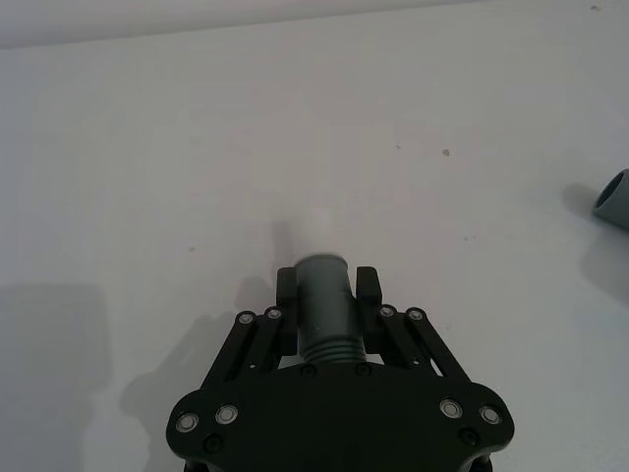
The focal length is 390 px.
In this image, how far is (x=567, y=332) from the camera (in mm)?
195

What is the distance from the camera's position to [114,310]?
0.18 m

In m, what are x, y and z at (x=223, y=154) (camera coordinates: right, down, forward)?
(-0.055, -0.050, 0.235)

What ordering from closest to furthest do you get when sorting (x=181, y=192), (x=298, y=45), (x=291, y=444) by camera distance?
(x=291, y=444), (x=181, y=192), (x=298, y=45)

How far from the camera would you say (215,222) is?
209 millimetres

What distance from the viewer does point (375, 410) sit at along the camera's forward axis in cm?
10.3

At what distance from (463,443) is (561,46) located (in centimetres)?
39.3

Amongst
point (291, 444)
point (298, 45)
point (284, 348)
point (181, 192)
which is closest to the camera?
point (291, 444)

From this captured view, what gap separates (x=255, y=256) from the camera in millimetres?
202

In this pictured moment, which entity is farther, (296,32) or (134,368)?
(296,32)

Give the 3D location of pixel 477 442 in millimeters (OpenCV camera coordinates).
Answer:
(41, 52, 97)

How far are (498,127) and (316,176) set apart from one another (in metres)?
0.15

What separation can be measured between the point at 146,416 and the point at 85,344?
44 millimetres

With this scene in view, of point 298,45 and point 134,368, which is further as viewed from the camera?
point 298,45

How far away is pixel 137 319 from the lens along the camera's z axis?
176 mm

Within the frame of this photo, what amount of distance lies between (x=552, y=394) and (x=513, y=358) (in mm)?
22

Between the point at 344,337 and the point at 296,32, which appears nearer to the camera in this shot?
the point at 344,337

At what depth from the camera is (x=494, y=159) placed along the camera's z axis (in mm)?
257

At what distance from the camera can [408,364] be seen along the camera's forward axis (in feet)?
0.43

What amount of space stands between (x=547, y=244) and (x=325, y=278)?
0.14 meters

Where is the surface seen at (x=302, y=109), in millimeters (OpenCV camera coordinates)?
(-8, -87, 262)

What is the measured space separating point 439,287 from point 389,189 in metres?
0.07

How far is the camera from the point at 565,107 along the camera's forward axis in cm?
30.1
